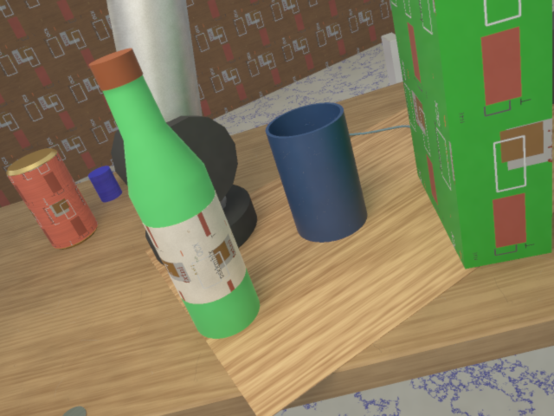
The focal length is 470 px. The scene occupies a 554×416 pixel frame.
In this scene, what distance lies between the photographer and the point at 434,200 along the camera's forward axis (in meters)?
0.448

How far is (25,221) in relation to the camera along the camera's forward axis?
74.1cm

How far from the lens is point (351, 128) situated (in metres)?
0.677

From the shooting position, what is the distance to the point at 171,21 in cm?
41.5

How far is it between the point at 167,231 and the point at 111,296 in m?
0.197

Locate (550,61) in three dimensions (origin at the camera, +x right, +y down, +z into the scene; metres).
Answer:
(0.166, -0.089, 0.294)

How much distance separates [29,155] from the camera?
0.594m

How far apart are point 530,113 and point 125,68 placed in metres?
0.261

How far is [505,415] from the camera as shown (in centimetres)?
114.1

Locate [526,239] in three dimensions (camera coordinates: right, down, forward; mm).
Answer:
(187, 24, 361)

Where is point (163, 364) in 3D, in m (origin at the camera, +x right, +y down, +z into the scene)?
(-0.094, 0.129, 0.383)

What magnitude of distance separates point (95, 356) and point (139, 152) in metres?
0.209

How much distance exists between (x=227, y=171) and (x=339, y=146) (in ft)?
0.392

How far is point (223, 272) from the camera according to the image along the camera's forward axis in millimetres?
362

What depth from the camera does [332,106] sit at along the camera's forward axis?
0.447m

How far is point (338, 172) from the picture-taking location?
427 millimetres
